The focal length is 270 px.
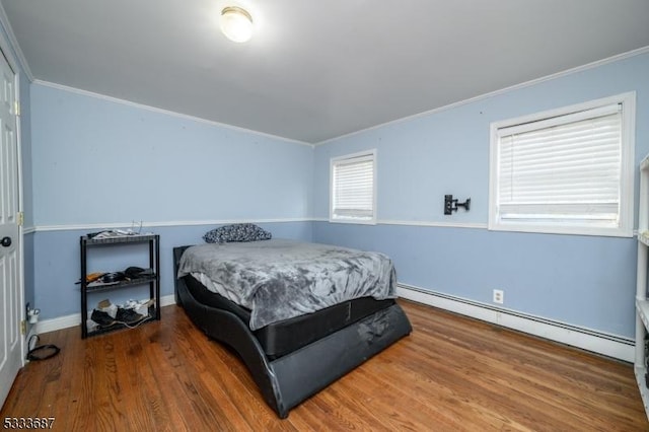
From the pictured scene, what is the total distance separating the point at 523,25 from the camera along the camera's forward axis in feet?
5.67

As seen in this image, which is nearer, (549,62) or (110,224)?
(549,62)

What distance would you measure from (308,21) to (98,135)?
252 cm

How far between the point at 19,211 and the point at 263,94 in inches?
83.7

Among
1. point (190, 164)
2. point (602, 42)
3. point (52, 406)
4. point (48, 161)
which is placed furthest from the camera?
point (190, 164)

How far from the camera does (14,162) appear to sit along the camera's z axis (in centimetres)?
185

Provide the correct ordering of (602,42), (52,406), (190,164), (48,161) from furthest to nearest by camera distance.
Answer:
(190,164), (48,161), (602,42), (52,406)

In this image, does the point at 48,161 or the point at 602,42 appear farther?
the point at 48,161

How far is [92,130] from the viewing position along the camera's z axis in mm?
2752

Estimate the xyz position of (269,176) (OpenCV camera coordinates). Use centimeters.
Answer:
(-86, -61, 421)

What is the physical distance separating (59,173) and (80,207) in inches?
13.8

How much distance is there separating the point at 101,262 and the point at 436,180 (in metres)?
3.74

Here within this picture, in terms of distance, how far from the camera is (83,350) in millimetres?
2186

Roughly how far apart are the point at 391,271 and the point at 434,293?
1058 millimetres

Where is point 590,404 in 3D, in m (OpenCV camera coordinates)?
(1.59, 1.12, 1.61)

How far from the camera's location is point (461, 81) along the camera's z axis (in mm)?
2473

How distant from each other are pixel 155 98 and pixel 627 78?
164 inches

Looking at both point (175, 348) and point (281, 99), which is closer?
point (175, 348)

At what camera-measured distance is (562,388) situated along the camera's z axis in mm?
1744

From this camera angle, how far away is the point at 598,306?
2168 mm

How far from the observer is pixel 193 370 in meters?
1.92

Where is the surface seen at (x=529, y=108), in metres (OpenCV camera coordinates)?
(1.90, -1.00, 2.49)

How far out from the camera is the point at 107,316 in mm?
2594
